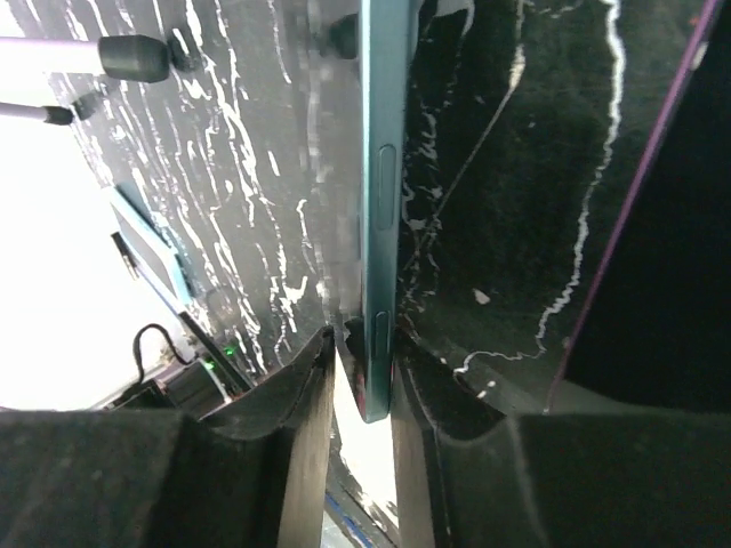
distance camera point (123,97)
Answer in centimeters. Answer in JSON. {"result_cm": 29.5}
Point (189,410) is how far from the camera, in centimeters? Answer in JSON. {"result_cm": 50.7}
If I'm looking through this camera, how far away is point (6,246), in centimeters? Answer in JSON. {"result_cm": 58.2}
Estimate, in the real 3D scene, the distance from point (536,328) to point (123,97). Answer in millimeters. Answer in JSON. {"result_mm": 303}
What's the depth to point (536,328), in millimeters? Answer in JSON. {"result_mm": 115}
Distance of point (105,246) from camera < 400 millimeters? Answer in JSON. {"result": false}
